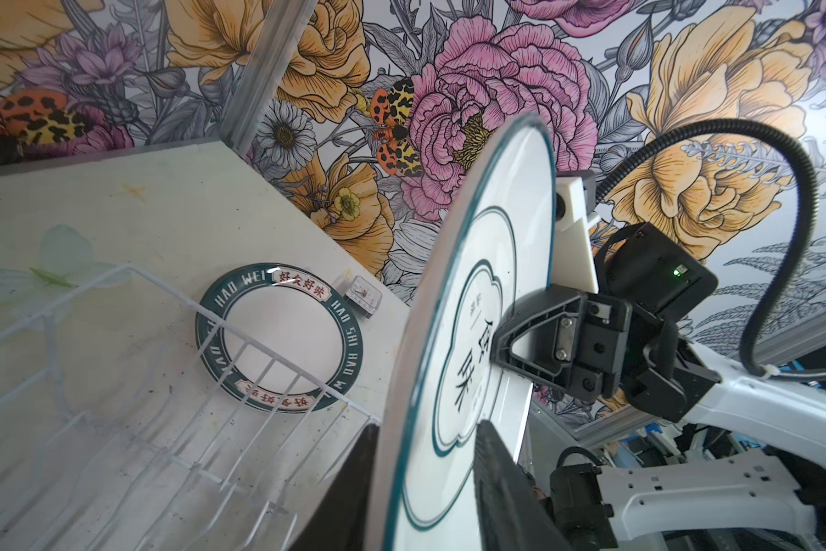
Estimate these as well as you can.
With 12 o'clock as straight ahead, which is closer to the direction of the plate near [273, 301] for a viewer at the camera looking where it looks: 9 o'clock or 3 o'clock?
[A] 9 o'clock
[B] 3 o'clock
A
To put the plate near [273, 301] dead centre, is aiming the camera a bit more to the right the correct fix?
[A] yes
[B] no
B
